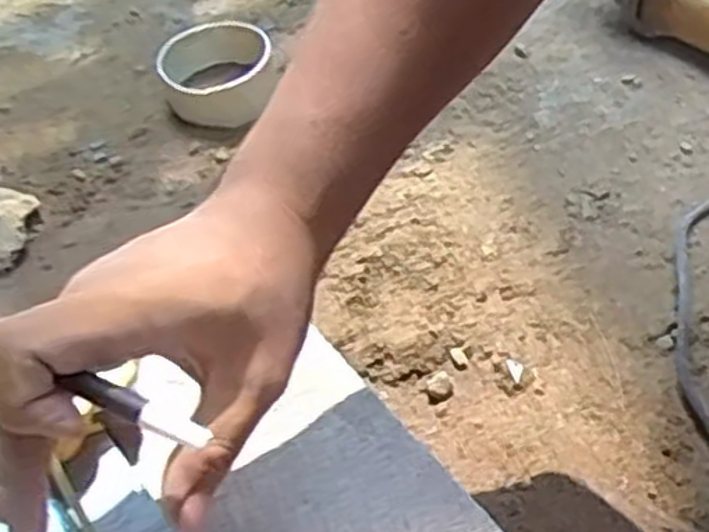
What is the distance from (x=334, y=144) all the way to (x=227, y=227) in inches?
2.11

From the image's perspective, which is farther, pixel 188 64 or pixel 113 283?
pixel 188 64

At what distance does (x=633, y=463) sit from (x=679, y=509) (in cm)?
3.8

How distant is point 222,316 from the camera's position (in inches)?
13.22

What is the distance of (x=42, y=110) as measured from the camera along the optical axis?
78.2 centimetres

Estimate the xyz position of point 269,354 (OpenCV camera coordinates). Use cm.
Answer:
(-3.1, 3.3, 34.8)

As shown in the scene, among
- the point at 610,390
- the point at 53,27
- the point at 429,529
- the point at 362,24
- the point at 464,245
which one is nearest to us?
the point at 362,24

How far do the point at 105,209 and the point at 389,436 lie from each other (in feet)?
1.045

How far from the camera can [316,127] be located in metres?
0.372

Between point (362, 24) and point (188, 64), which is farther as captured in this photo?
point (188, 64)

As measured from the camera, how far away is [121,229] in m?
0.683

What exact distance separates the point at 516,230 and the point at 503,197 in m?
0.034

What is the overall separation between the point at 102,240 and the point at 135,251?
34.5 cm

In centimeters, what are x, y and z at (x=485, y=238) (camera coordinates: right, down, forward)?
(9.4, -1.9, 66.0)

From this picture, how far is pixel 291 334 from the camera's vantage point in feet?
1.162

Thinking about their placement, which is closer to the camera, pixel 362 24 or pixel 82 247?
pixel 362 24

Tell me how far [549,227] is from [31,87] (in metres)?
0.444

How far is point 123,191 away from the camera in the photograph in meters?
0.700

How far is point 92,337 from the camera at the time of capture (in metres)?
0.313

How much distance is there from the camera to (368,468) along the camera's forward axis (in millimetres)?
452

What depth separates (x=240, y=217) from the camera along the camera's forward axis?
0.364m

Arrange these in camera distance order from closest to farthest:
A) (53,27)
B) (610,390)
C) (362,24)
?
1. (362,24)
2. (610,390)
3. (53,27)

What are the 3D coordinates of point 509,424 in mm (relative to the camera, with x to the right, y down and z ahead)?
(94, 96, 558)
